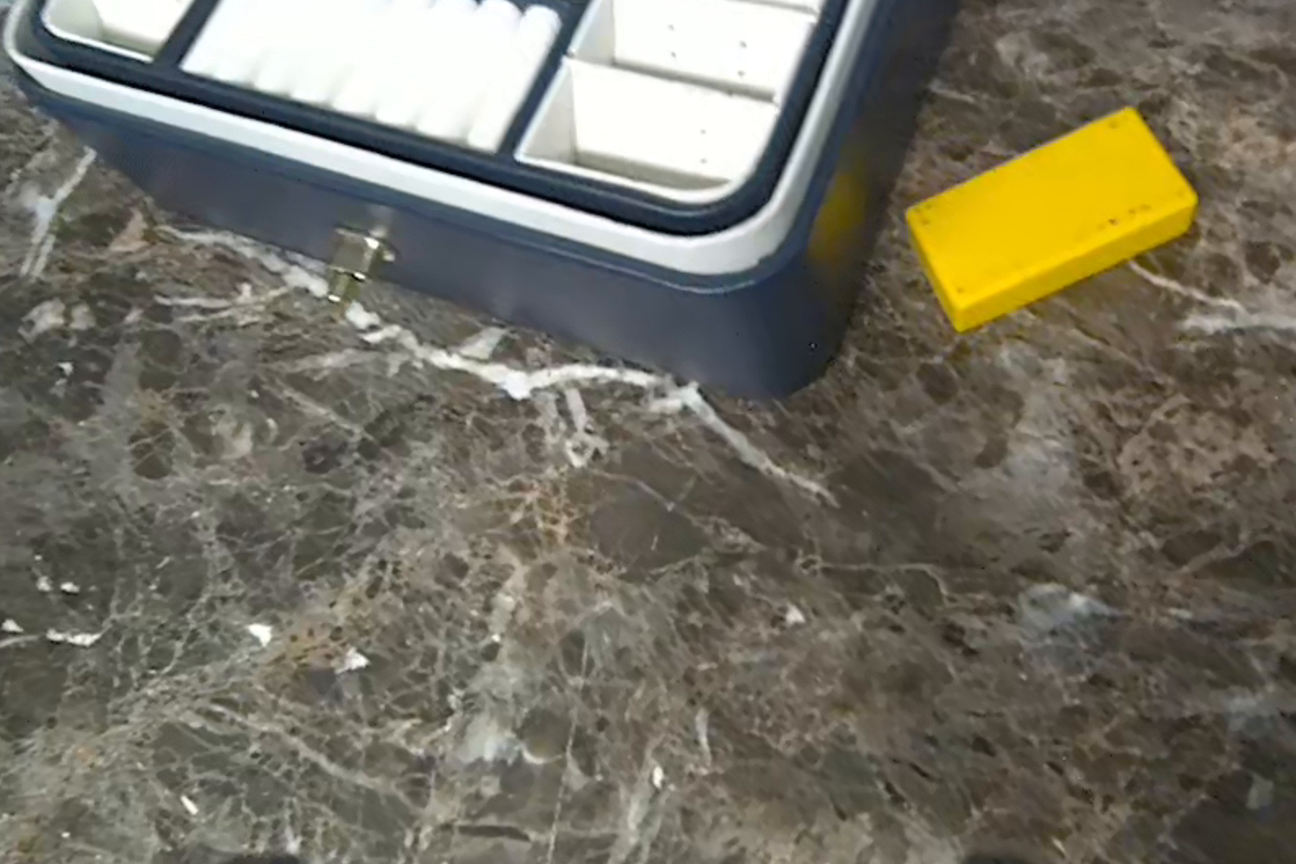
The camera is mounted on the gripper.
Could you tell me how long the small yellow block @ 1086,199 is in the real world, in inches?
2.4 inches

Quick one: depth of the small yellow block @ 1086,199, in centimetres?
25.5 centimetres

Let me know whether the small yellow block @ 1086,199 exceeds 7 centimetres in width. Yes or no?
no

